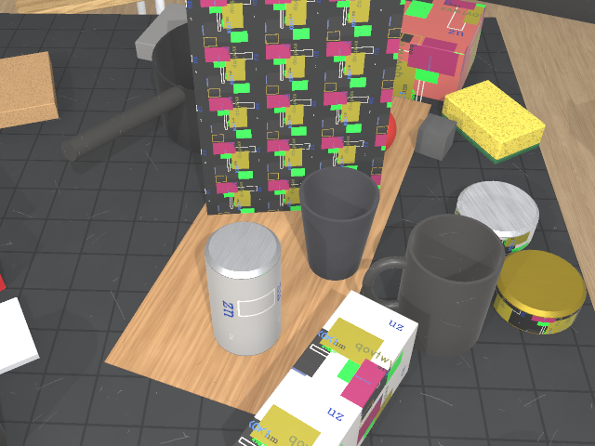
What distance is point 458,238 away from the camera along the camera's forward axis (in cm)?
68.5

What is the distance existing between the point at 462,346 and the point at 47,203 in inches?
19.02

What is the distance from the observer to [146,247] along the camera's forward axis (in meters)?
0.78

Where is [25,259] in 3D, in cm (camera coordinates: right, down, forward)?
(-29.2, 3.9, 76.2)

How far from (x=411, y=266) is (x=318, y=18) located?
23.5 centimetres

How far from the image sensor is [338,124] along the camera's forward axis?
73.6 cm

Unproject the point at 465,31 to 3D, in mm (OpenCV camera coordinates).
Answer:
(213, -244, 929)

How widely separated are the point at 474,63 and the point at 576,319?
443mm

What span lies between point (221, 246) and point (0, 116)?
0.45 m

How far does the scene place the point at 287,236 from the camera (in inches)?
31.17

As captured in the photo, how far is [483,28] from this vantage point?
1.09 meters

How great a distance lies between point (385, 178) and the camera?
33.82 inches

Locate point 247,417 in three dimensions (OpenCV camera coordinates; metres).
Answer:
(-0.044, 0.173, 0.640)

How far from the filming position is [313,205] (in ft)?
2.42

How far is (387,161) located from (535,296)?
262 mm

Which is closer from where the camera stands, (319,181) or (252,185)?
(319,181)

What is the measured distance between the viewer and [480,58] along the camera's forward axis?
40.92 inches

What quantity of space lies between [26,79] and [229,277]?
52.3 cm

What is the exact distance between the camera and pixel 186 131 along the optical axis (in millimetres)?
867
